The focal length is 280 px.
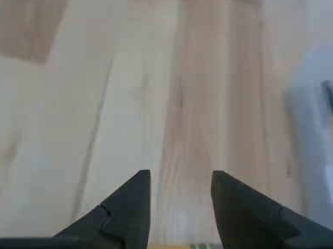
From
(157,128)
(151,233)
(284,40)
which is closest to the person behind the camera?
(151,233)

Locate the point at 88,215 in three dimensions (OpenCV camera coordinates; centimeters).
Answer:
(-1.9, 2.3, 6.8)

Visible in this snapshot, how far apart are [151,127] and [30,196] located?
0.084m

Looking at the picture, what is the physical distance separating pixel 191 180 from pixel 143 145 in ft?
0.125

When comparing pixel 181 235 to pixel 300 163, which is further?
pixel 300 163

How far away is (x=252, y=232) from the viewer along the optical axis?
0.072 meters

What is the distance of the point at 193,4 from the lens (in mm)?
249

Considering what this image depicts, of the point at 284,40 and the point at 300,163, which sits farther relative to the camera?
the point at 284,40

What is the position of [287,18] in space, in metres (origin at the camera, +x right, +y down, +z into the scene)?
(0.115, -0.101, 0.273)

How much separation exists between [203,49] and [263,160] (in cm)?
9.9

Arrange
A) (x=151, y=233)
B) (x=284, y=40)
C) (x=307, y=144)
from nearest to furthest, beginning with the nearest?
(x=151, y=233) → (x=307, y=144) → (x=284, y=40)

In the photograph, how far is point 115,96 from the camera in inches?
7.53

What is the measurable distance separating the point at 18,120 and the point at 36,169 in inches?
1.33

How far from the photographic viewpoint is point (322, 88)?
0.204 m

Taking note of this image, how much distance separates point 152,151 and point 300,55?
16.7 cm

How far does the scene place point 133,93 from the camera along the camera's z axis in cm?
19.6

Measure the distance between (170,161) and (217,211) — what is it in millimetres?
86

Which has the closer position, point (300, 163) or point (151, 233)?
point (151, 233)

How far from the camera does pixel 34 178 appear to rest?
15.6 cm

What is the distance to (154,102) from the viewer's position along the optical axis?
0.197 m

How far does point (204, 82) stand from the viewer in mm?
215

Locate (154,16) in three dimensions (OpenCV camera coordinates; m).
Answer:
(-0.010, -0.088, 0.232)

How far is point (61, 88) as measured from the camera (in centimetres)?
18.4
